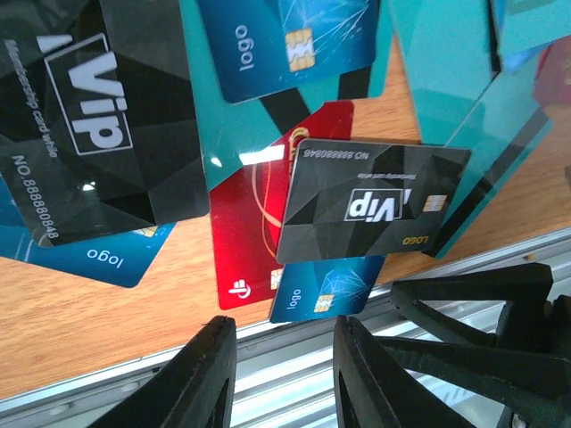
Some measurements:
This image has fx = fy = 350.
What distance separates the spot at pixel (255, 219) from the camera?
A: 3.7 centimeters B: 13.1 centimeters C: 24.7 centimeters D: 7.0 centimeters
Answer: B
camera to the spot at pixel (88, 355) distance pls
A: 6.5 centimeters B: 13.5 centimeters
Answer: B
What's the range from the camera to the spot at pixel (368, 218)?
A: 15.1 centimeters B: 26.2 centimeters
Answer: A
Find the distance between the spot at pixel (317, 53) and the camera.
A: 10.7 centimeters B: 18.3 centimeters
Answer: A
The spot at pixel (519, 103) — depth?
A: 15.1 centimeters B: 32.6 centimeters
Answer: A
